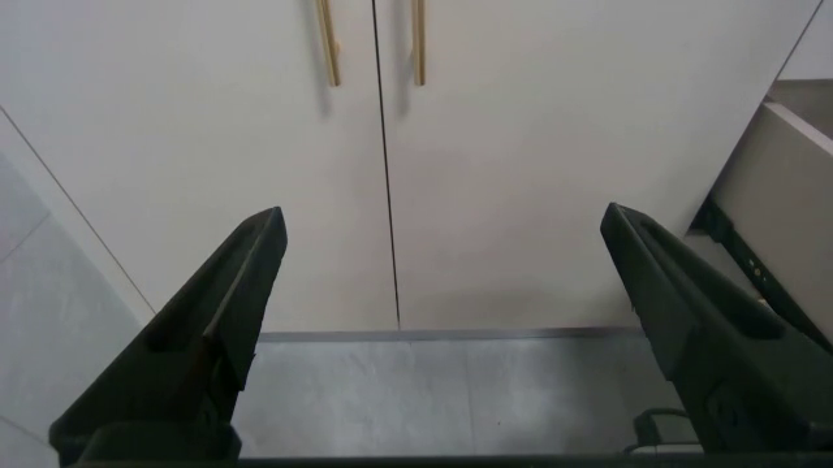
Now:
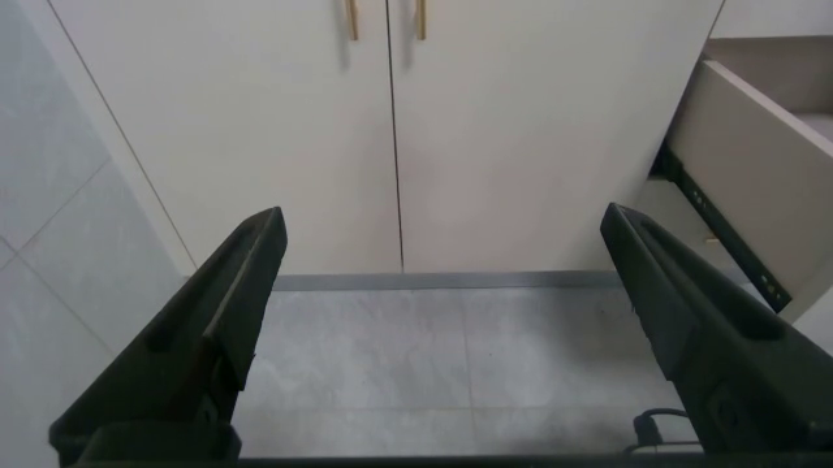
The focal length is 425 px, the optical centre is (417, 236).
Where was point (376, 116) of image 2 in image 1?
[366, 169]
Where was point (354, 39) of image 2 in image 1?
[336, 85]
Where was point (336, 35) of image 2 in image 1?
[313, 78]
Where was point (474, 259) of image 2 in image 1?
[480, 315]
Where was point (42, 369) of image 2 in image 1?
out of view
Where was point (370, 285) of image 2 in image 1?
[363, 335]
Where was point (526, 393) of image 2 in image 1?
hidden
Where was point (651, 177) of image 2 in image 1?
[690, 232]
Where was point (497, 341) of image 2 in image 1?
[506, 404]
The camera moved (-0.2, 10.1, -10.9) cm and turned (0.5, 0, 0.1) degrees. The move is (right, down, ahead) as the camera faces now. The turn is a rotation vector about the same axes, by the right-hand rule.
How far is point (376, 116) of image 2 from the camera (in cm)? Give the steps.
Match in image 1: (366, 169)
Lens distortion: small
With the camera's turn undone = (366, 169) rotated by (-0.5, 0, -0.1) degrees = (366, 173)
Disparity in y = 173 − 116 = 57 px
Pixels from centre = 173 − 236 = -63 px
Depth = (focal length × move down − pixels from centre × move ahead) ÷ disparity = (425 × 10.1 − (-63) × (-10.9)) ÷ 57 = (4292.5 − 686.7) ÷ 57 = 3605.8 ÷ 57 = 63.3 cm
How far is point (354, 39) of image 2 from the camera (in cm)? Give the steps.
Match in image 1: (336, 85)
Lens distortion: small
With the camera's turn undone = (336, 85) rotated by (-0.5, 0, -0.1) degrees = (336, 89)
Disparity in y = 89 − 39 = 50 px
Pixels from centre = 89 − 236 = -147 px
Depth = (focal length × move down − pixels from centre × move ahead) ÷ disparity = (425 × 10.1 − (-147) × (-10.9)) ÷ 50 = (4292.5 − 1602.3) ÷ 50 = 2690.2 ÷ 50 = 53.8 cm
